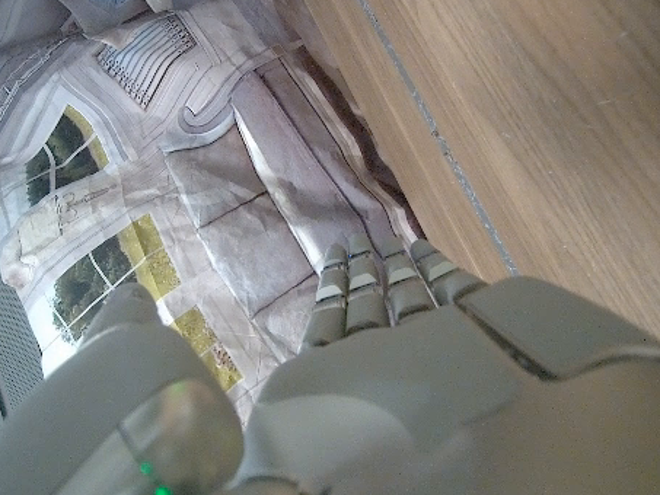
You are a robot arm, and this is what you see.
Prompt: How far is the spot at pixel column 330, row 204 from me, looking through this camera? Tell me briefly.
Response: Maybe 618 mm.

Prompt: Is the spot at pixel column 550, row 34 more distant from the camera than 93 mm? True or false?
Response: true

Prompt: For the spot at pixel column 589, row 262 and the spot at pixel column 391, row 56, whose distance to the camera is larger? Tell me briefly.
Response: The spot at pixel column 391, row 56 is further.

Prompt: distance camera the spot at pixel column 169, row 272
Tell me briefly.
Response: That's 571 mm.

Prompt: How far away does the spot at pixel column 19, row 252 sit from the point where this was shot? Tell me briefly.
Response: It's about 644 mm away.

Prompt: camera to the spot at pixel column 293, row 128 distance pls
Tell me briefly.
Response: 620 mm.

